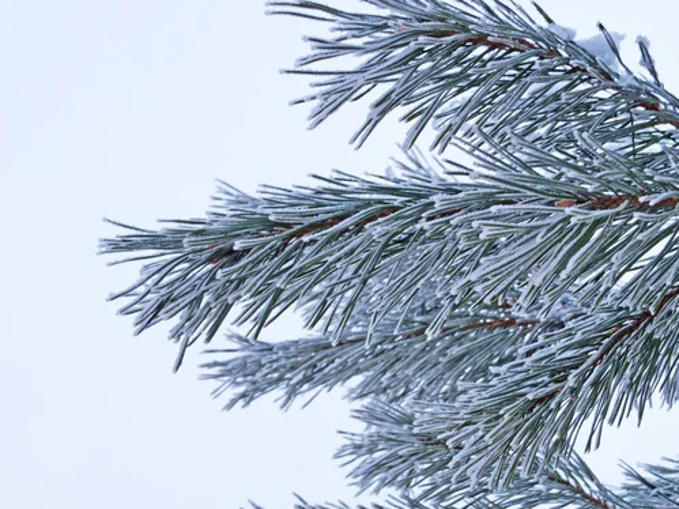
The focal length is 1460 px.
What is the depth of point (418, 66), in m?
0.52
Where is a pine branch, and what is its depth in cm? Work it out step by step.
Location: (378, 357)
Edge pixels: (204, 379), (561, 324)
Size in pixels = sqrt((561 - 204)^2 + (379 - 324)^2) = 361 px
Actual size: about 19.0 cm
Depth = focal length * actual size / size in pixels = 1460 * 19.0 / 361 = 76.8 cm
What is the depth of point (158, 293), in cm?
49.8
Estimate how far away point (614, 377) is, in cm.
51.7
